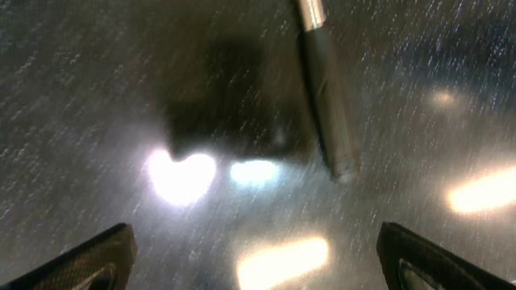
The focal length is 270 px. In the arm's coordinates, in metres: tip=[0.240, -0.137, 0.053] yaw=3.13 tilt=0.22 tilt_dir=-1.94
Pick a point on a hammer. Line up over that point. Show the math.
Hammer: at (327, 105)
Where the gripper would land: (250, 174)
Gap right in the image ~ 0.038 m
Gap up in the image ~ 0.041 m
Image right, in the arm's axes = (cos(yaw), sin(yaw)) = (cos(3.13), sin(3.13)) = (-1.000, 0.012)
Image up, in the arm's axes = (-sin(yaw), cos(yaw)) = (-0.012, -1.000)
Move = gap right * image right + gap up * image up = 0.038 * (-1.000, 0.012) + 0.041 * (-0.012, -1.000) = (-0.038, -0.041) m
New position = tip + move = (0.240, -0.137) + (-0.038, -0.041) = (0.202, -0.178) m
Distance to move = sqrt((-0.038)**2 + (-0.041)**2) = 0.056 m
Lined up before moving (within 0.02 m)? 0.056 >= 0.02, so no
